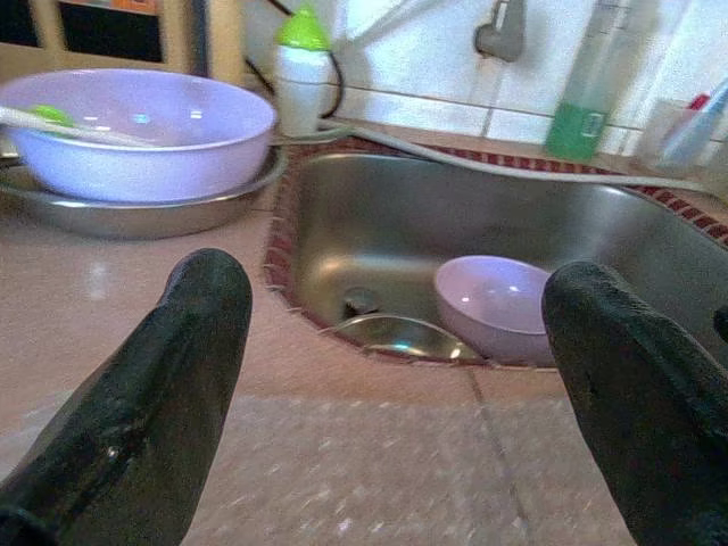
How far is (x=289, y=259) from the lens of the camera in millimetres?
290

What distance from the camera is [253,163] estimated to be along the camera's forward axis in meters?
0.279

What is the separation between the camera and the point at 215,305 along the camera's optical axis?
0.266 ft

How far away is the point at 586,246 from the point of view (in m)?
0.555

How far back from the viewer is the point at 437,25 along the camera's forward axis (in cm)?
51.3

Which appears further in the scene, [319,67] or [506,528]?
[319,67]

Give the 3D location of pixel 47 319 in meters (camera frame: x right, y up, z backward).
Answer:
(-0.142, -0.020, -0.204)

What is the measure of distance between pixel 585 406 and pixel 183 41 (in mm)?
383

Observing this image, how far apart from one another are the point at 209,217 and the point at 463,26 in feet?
1.319

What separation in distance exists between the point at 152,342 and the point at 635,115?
686 mm

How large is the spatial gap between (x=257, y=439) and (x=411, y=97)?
482mm

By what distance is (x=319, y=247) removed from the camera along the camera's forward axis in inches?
19.46

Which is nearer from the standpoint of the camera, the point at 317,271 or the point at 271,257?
the point at 271,257

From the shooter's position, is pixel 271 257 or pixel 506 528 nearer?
pixel 506 528

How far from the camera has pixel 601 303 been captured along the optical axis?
3.32 inches

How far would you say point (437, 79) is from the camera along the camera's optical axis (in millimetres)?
544

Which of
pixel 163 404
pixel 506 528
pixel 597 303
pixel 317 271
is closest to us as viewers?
pixel 163 404

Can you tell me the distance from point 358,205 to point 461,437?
0.358 m

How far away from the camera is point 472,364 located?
0.719 ft

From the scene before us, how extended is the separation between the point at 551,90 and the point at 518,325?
307 mm

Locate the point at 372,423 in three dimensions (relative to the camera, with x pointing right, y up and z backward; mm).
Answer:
(3, -58, -180)

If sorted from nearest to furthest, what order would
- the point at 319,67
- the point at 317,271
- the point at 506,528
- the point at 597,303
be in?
the point at 597,303, the point at 506,528, the point at 319,67, the point at 317,271

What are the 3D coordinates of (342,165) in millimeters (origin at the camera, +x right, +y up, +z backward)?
(-24, 114, -480)
